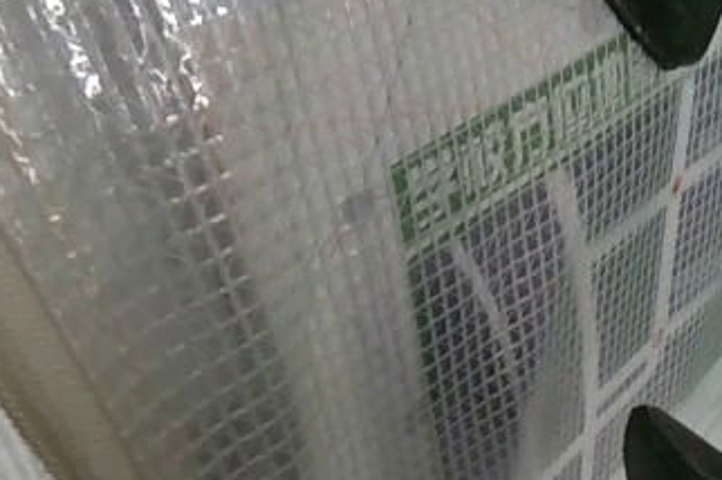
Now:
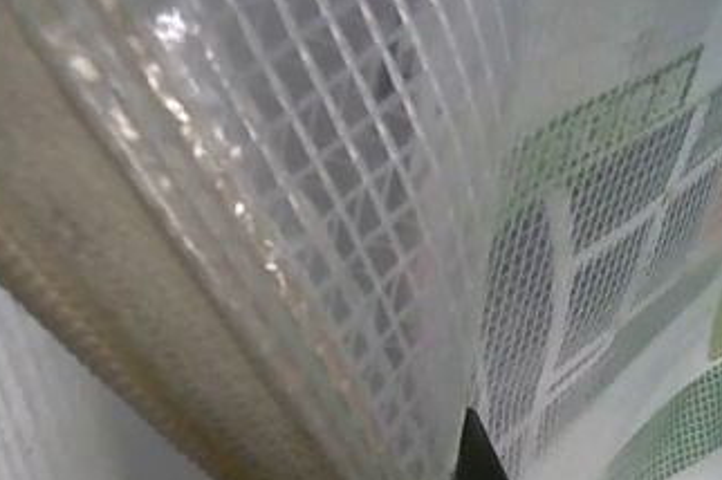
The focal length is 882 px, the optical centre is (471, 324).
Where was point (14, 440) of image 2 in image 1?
[29, 462]
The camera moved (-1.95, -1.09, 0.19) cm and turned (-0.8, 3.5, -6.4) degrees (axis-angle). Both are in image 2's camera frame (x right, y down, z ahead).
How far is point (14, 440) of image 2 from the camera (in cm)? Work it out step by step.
In image 1: (29, 462)
Lens distortion: small
With the camera's turn undone = (29, 462) rotated by (0.8, -3.5, 6.4) degrees = (-52, 399)
Disparity in x = -52 - 14 = -66 px
Pixels from centre = -52 - 471 = -523 px
Depth = (focal length * move right - pixels from centre * move ahead) / disparity = (882 * (-1.95) - (-523) * 0.19) / (-66) = (-1719.9 - (-99.37)) / (-66) = -1620.53 / (-66) = 24.6 cm
